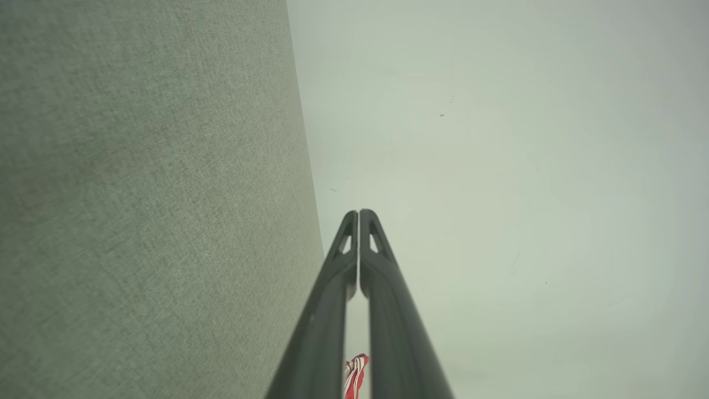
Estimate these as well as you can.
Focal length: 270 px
**What's the depth to point 418,102?
A: 28.3 cm B: 42.8 cm**
B

**What's the depth to point 370,50?
A: 26.2 cm B: 40.9 cm**
B

**What's the depth to point 434,49?
A: 80.4 cm B: 9.9 cm C: 19.9 cm D: 40.0 cm**
D

**What's the depth to point 432,60?
A: 25.8 cm B: 40.4 cm**
B

**What's the depth to point 381,74?
A: 82.6 cm B: 21.0 cm C: 41.7 cm**
C

**What's the depth to point 374,99?
A: 43.2 cm B: 22.0 cm**
A

**What is the Euclidean distance between point 374,99 and point 418,102?
A: 2.5 cm B: 4.2 cm C: 7.0 cm D: 1.5 cm**
C

